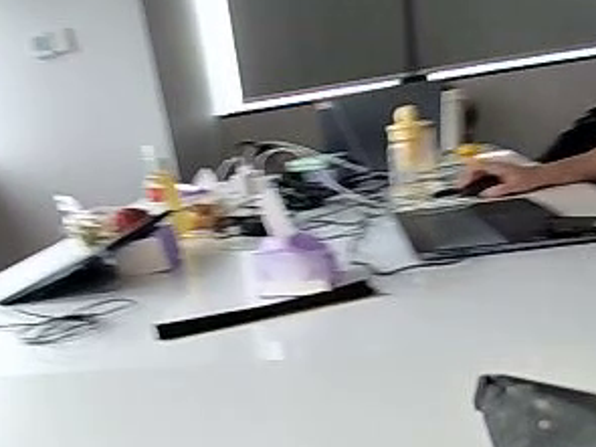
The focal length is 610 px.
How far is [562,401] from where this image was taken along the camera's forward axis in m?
0.073

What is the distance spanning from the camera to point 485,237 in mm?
887

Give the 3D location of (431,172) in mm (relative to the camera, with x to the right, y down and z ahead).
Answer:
(266, -94, 1323)

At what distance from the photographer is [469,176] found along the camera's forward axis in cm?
122.5

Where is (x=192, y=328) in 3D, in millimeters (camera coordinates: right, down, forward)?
(-122, 120, 696)

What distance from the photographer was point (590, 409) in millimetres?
69

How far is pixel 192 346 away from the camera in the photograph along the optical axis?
64.0cm

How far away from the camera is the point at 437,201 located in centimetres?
122.1

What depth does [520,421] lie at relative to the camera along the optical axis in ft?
0.269

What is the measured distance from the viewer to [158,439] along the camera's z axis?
450 millimetres

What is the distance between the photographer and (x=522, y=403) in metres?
0.082
